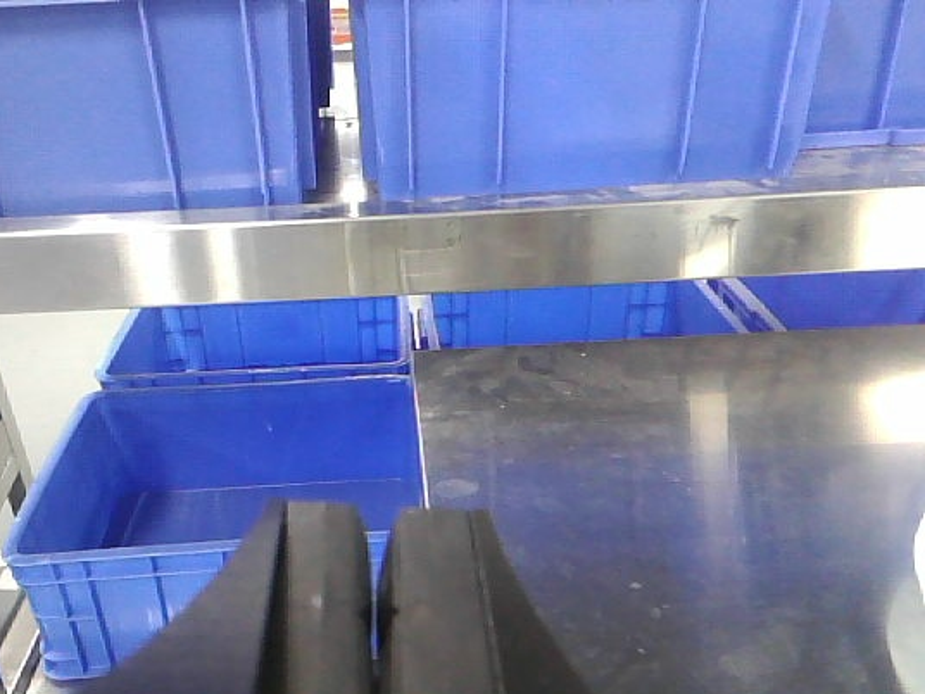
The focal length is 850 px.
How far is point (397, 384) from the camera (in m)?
1.11
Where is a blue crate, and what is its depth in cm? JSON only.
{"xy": [513, 95], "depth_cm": 60.5}
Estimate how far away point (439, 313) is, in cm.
131.0
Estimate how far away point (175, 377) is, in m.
1.12
